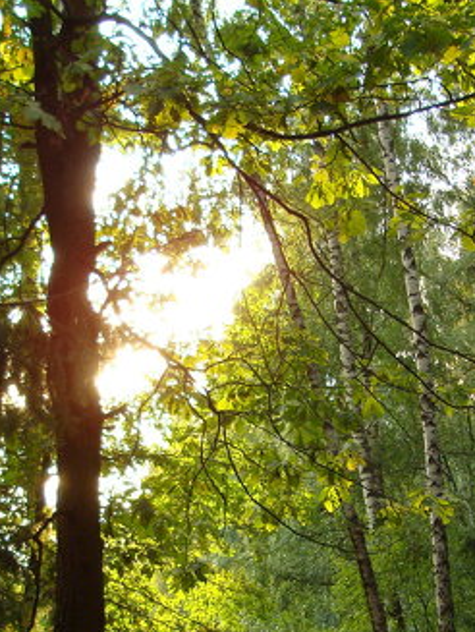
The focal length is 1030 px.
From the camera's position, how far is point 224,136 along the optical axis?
5.70 metres

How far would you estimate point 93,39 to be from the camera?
565 centimetres

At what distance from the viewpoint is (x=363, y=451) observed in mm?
15750

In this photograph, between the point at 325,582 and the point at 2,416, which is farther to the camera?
the point at 325,582

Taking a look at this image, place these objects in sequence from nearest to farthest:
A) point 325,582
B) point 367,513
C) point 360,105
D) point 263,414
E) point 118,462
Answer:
point 360,105, point 263,414, point 118,462, point 367,513, point 325,582

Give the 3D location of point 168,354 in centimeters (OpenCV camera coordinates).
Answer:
(-46, 27, 697)

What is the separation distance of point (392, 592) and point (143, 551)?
6.31 metres

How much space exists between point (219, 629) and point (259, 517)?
6957 mm

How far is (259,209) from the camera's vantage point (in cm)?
698

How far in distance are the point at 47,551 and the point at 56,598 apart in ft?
11.5

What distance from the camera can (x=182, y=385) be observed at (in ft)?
23.3

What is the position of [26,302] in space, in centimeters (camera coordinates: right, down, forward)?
(-124, -6, 613)

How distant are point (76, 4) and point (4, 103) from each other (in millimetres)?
897

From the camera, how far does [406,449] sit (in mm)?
21837

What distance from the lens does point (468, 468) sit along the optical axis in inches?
1030

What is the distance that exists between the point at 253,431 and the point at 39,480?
2384 mm

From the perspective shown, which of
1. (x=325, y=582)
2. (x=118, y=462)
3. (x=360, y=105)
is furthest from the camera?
(x=325, y=582)

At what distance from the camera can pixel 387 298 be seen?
20.8 metres

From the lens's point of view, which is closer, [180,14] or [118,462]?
[180,14]

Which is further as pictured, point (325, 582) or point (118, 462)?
point (325, 582)

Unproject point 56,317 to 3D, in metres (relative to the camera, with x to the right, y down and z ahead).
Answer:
(-1.13, 0.03, 6.56)

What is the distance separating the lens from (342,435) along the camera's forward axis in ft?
22.9

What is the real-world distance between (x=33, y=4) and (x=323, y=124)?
1667mm
